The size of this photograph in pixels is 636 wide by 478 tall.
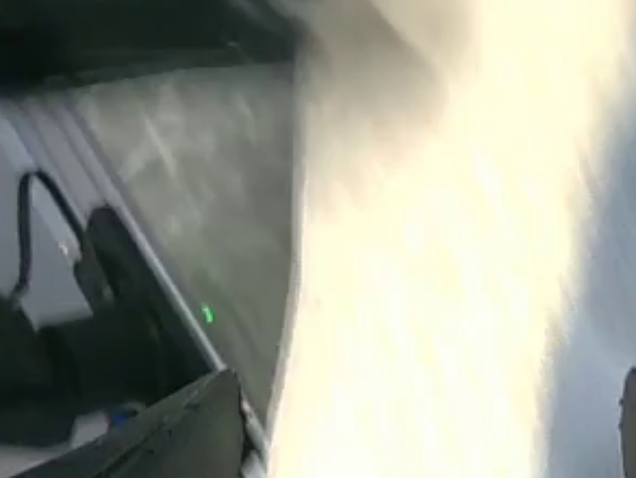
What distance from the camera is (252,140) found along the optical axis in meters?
0.455

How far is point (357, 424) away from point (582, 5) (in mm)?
152

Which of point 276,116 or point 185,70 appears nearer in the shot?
point 185,70

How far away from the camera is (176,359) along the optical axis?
0.529 m

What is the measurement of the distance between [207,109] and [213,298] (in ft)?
0.350

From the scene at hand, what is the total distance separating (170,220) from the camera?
53.1 centimetres

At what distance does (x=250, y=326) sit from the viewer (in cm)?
48.0

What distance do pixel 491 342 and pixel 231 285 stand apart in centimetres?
27.3

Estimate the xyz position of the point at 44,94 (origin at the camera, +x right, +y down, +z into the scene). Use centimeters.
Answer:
(-6.4, -3.4, 21.8)

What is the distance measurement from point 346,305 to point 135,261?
0.311 meters

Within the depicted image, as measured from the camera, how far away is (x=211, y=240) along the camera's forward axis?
497 mm

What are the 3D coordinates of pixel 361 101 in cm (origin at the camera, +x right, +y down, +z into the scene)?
(1.3, -4.0, 25.1)

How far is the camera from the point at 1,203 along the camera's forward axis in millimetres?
718

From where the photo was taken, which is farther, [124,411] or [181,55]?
[124,411]

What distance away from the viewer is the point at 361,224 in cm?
26.0

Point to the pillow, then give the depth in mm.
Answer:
(420, 316), 251 mm

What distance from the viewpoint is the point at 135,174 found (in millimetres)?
553

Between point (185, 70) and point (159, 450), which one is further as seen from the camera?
point (185, 70)
